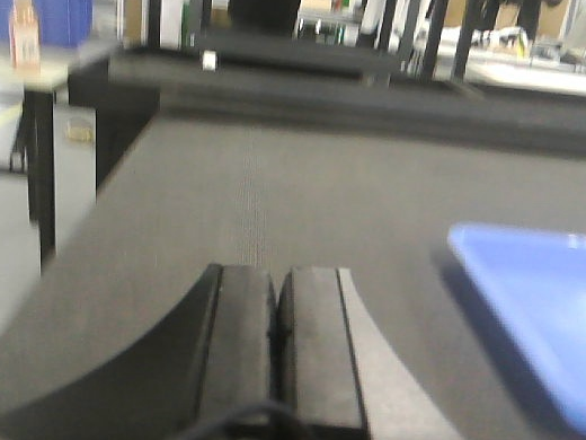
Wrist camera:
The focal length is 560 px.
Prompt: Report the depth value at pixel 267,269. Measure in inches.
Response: Approx. 19.5 inches.

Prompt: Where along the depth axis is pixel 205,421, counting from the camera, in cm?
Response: Approx. 6.9 centimetres.

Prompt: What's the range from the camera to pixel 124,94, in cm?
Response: Approx. 94.2 centimetres.

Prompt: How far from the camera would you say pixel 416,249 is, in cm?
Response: Approx. 57.5 centimetres.

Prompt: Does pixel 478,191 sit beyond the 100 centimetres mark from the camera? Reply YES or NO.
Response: NO.

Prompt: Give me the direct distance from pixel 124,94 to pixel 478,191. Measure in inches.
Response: Approx. 23.5 inches.

